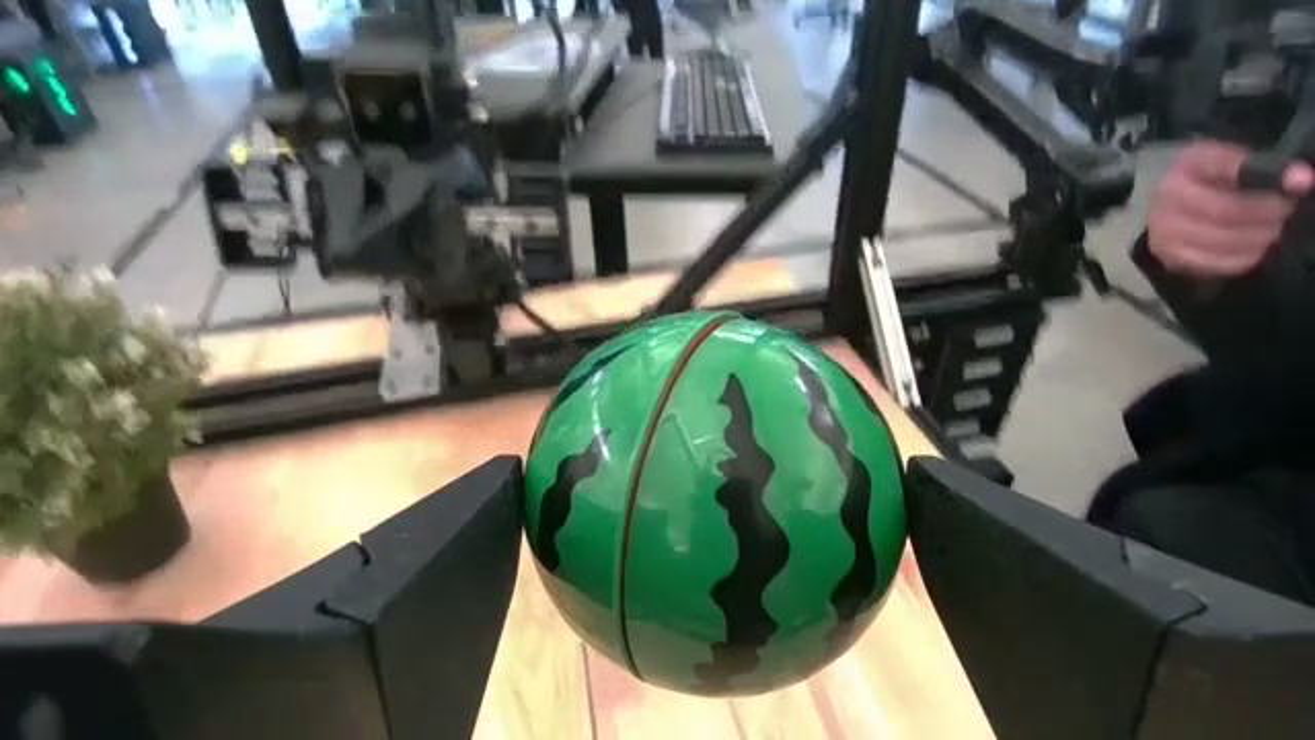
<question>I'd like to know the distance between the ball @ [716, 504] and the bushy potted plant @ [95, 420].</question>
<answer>Around 0.42 m</answer>
